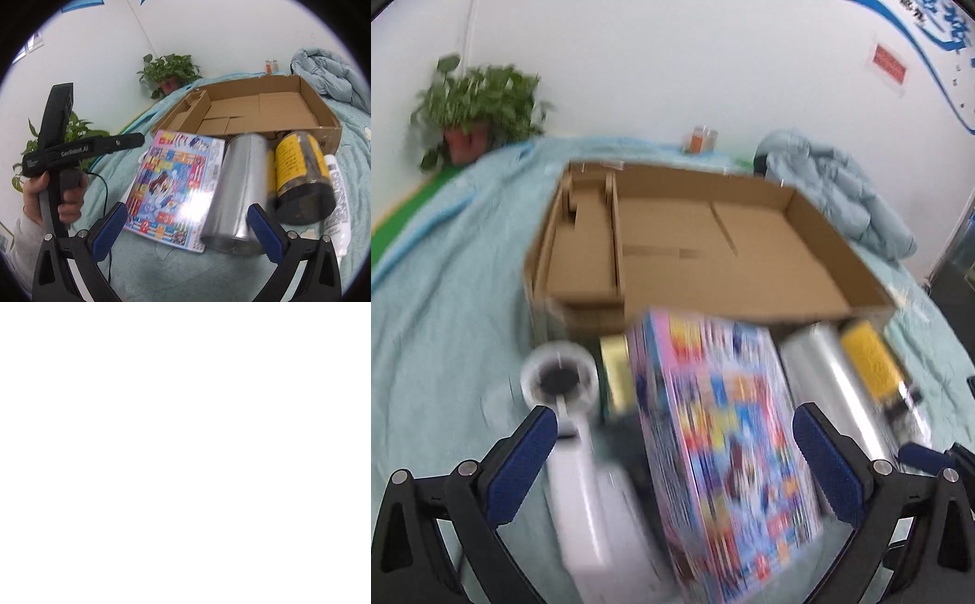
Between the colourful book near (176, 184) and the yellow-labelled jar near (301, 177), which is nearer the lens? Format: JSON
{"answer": "yellow-labelled jar"}
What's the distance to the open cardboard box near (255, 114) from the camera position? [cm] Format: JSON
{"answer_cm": 36.6}
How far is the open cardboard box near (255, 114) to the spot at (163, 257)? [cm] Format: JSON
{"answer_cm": 41.5}
